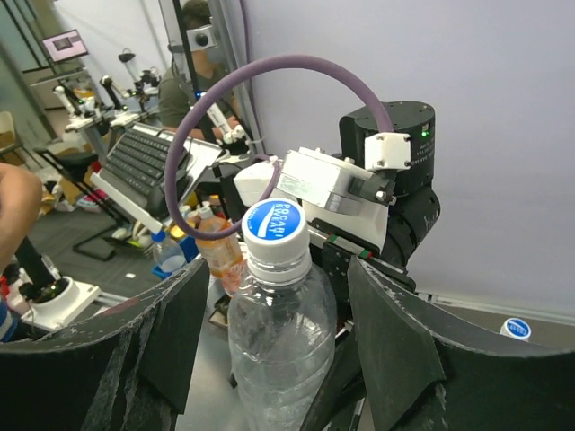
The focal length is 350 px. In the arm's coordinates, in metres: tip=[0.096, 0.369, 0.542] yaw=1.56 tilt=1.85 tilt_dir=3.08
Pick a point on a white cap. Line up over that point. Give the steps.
White cap: at (276, 232)
Where the gripper would land: (298, 341)
Gap right in the picture ≈ 0.001 m
Gap up in the picture ≈ 0.011 m
Picture right, in the arm's axes = (cos(yaw), sin(yaw)) = (cos(1.56), sin(1.56)) = (0.011, 1.000)
Picture up, in the arm's axes = (-sin(yaw), cos(yaw)) = (-1.000, 0.011)
Move = gap right × picture right + gap up × picture up = 0.001 × (0.011, 1.000) + 0.011 × (-1.000, 0.011) = (-0.011, 0.001) m
New position = tip + move = (0.096, 0.369) + (-0.011, 0.001) = (0.085, 0.370) m
Length of the move = √((-0.011)² + 0.001²) = 0.011 m
Lined up before moving (within 0.02 m)? 0.011 < 0.02, so yes
